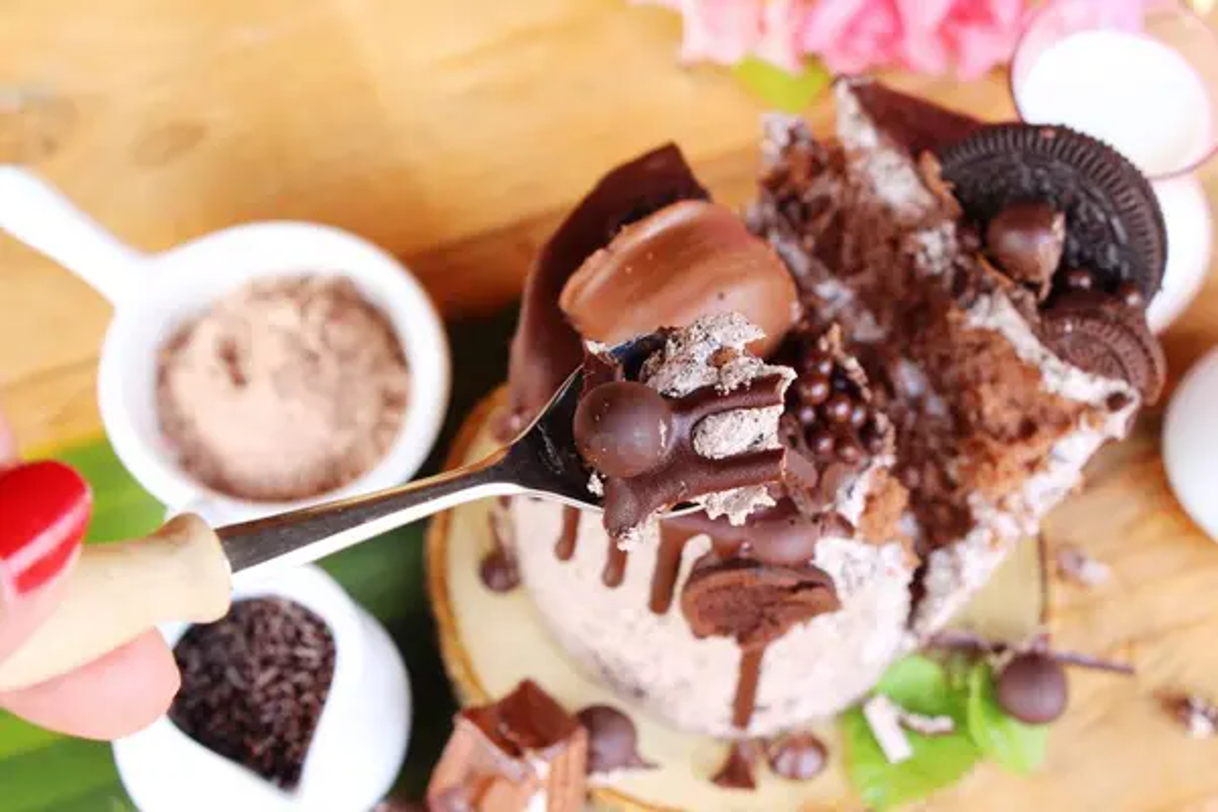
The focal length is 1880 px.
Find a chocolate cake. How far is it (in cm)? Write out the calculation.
Position in the image: (863, 409)
Endpoints: (559, 640), (1101, 147)
Size in the image = sqrt((1101 - 559)^2 + (640 - 147)^2) = 733 px
Real size: about 14.7 cm
Depth = focal length * real size / size in the image = 1880 * 14.7 / 733 = 37.7 cm
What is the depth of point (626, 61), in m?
0.478
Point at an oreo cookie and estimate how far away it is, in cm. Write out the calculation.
Position in the image: (1072, 191)
Endpoints: (961, 141), (1166, 252)
Size in the image = sqrt((1166 - 961)^2 + (252 - 141)^2) = 233 px
Real size: about 4.7 cm
Depth = focal length * real size / size in the image = 1880 * 4.7 / 233 = 37.9 cm
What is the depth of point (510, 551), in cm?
43.1
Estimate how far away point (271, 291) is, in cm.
43.2
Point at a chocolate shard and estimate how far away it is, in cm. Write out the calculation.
Position in the image: (563, 260)
Endpoints: (504, 427), (666, 145)
Size in the image = sqrt((666 - 504)^2 + (427 - 145)^2) = 325 px
Real size: about 6.3 cm
Depth = focal length * real size / size in the image = 1880 * 6.3 / 325 = 36.4 cm
